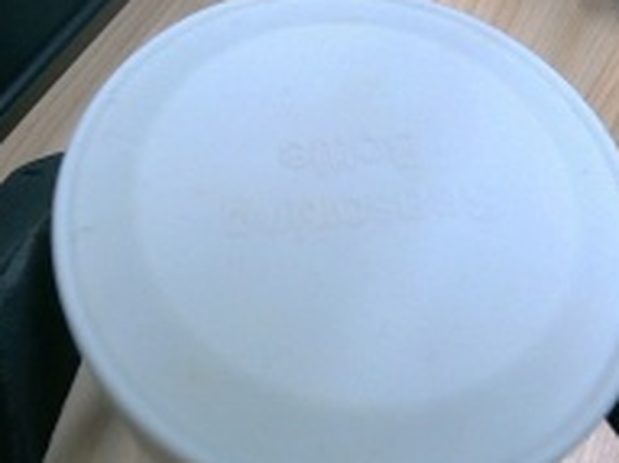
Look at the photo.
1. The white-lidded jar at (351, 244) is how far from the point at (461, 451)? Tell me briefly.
About 24 mm apart.
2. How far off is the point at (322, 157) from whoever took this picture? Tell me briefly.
85 mm from the camera.
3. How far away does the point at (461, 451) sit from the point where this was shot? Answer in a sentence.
I'd say 72 mm.
